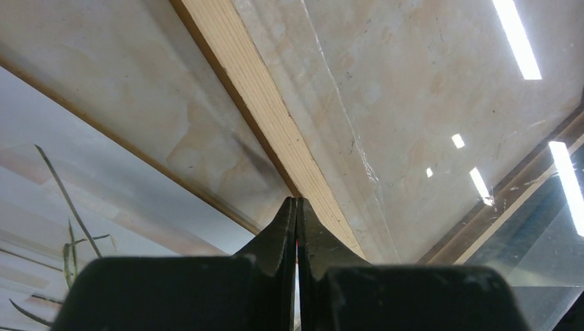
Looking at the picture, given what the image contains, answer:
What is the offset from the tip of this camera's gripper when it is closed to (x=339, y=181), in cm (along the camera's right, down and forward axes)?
(2.6, -0.9, 3.3)

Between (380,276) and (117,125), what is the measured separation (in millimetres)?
114

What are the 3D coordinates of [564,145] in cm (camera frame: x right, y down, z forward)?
(28.8, -2.1, 31.6)

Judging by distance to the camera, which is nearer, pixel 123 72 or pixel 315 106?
pixel 123 72

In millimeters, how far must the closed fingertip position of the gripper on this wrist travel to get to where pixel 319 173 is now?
19

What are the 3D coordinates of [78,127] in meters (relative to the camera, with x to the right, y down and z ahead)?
(-0.078, -0.014, 0.105)

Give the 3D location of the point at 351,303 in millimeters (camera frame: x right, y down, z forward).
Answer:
(6, 14, 31)

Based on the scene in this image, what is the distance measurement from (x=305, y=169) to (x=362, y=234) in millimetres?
91

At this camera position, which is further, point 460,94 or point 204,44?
point 460,94

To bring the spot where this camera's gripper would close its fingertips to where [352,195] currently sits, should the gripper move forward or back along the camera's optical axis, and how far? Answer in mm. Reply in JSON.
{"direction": "forward", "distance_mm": 43}

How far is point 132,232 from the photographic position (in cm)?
12.7

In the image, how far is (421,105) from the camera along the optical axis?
0.640 feet

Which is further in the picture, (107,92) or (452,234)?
(452,234)

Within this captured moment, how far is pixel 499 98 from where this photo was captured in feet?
0.780

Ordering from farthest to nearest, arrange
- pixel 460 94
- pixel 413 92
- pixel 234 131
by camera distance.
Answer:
pixel 460 94, pixel 413 92, pixel 234 131

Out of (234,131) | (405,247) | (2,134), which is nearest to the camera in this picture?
(2,134)

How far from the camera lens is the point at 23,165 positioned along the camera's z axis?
0.334 feet

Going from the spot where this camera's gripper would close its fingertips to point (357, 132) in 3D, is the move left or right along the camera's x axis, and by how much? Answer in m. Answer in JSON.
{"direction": "right", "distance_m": 0.036}

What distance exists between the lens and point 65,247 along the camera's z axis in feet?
0.386

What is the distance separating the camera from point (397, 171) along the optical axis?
0.206 meters

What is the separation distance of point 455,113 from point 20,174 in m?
0.244

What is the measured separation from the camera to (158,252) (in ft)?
0.447

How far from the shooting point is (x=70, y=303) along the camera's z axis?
0.102ft

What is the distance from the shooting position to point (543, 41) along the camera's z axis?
23.8cm

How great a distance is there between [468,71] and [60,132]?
0.233 metres

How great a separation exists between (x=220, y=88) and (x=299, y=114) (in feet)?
0.143

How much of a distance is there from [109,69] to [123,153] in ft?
0.102
